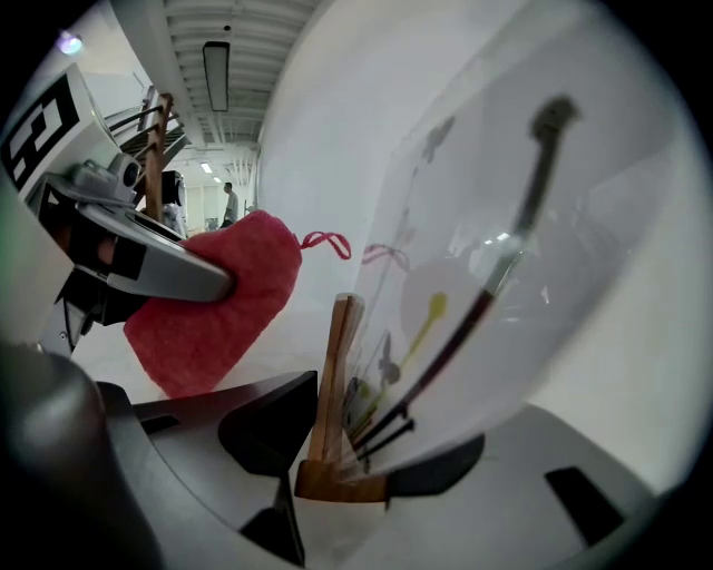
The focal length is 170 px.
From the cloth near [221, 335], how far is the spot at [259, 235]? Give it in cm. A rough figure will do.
8

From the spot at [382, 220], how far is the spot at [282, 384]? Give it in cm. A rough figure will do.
23

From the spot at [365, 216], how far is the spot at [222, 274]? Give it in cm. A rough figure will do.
24

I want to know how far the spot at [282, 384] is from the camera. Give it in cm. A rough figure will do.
7

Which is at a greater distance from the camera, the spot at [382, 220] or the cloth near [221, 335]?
spot at [382, 220]

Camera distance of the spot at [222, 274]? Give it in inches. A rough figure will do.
4

